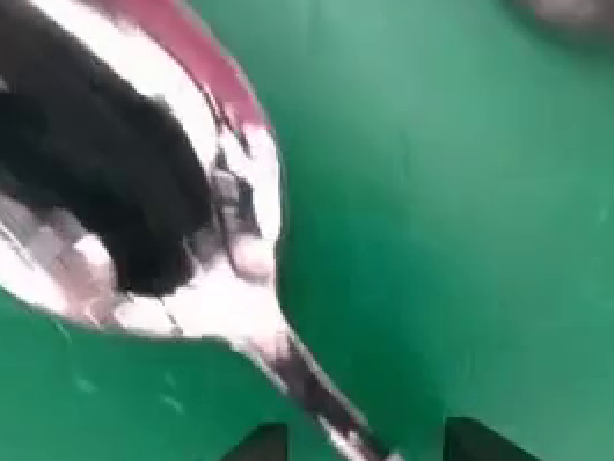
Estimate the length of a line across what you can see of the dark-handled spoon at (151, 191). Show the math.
Physical size ≈ 4.2 cm
Edge pixels: (56, 314), (244, 73)
Apparent size = √((244 - 56)² + (314 - 73)²) = 306 px
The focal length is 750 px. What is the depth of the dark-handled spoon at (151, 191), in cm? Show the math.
Depth = focal length × physical size / apparent size = 750 × 4.2 / 306 = 10.3 cm
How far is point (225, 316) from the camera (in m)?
0.105
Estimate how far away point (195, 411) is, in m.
0.116
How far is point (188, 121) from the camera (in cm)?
9.8
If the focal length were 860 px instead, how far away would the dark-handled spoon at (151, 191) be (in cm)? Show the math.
Depth = focal length × physical size / apparent size = 860 × 4.2 / 306 = 11.8 cm
